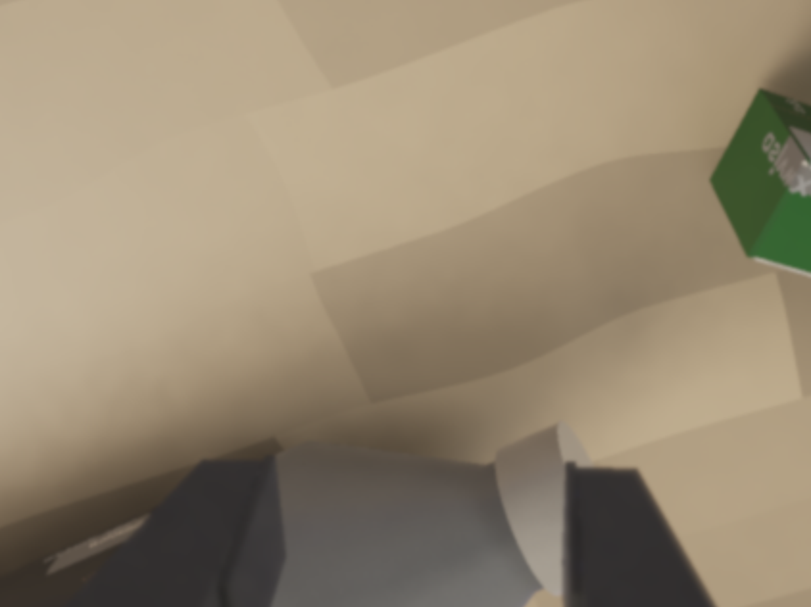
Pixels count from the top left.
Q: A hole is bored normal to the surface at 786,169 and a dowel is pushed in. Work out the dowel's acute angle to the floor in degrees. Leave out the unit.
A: 1
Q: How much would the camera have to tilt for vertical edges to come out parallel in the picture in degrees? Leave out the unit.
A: 54
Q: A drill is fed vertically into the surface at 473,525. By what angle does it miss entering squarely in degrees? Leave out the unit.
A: 62
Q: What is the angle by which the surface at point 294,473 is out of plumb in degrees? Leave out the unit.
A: 9
